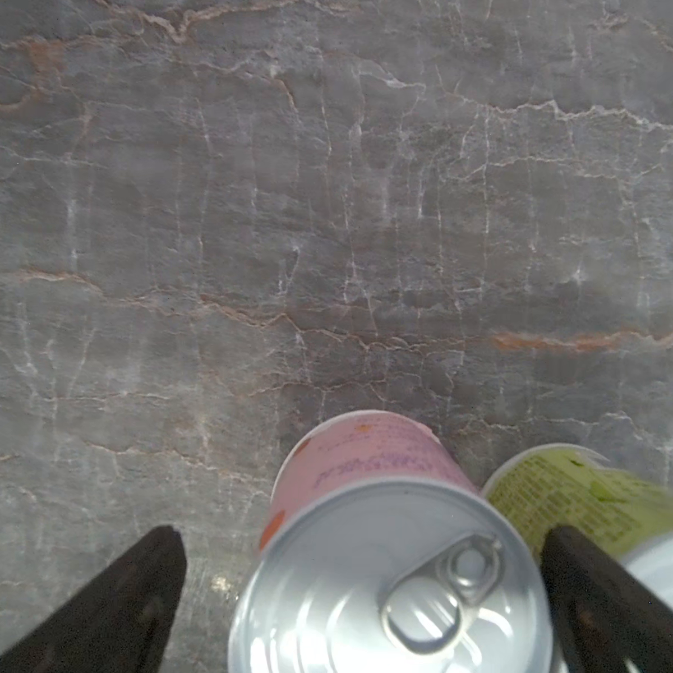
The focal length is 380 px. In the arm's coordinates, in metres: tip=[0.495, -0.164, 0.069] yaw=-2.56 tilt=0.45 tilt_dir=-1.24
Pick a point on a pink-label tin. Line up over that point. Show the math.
Pink-label tin: pixel (367, 460)
Where the gripper would land: (356, 545)
Error right in the picture ≈ 0.004 m
Error up in the picture ≈ 0.020 m
Picture right, in the arm's axes = (cos(yaw), sin(yaw)) = (cos(-2.56), sin(-2.56)) = (-0.836, -0.549)
Picture up, in the arm's axes = (-sin(yaw), cos(yaw)) = (0.549, -0.836)
Move = error right × picture right + error up × picture up = 0.004 × (-0.836, -0.549) + 0.020 × (0.549, -0.836) = (0.008, -0.019) m
Goal = tip + move = (0.495, -0.164) + (0.008, -0.019) = (0.503, -0.183) m
Distance to move = √(0.008² + (-0.019)²) = 0.021 m
Lined up before moving (within 0.02 m)? 0.021 ≥ 0.02, so no
